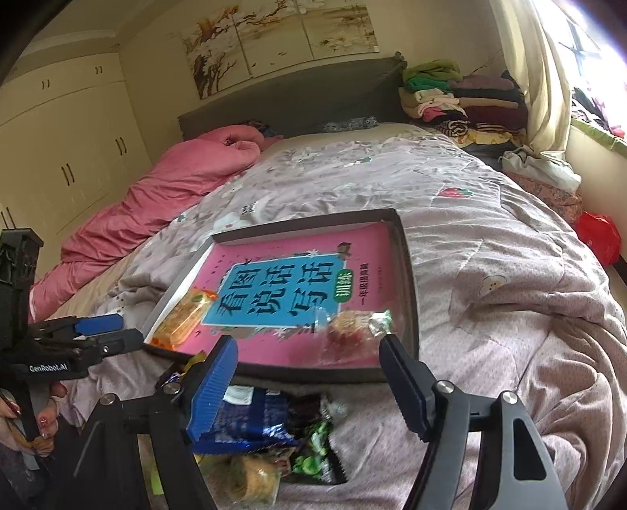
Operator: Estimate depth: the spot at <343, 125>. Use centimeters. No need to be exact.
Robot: 160 cm
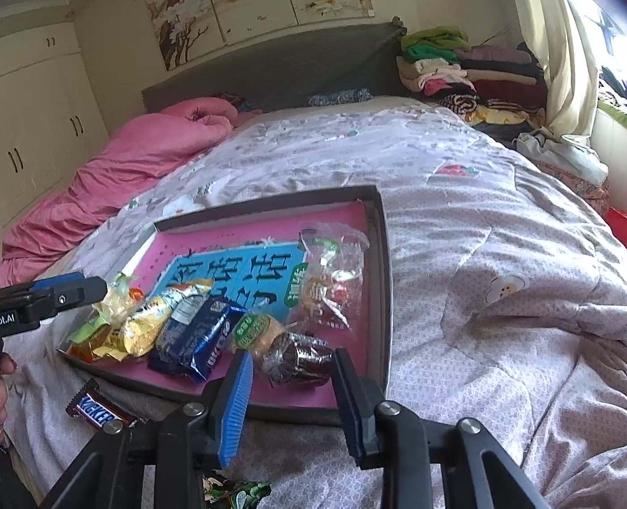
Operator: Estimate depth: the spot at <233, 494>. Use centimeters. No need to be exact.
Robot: 9 cm
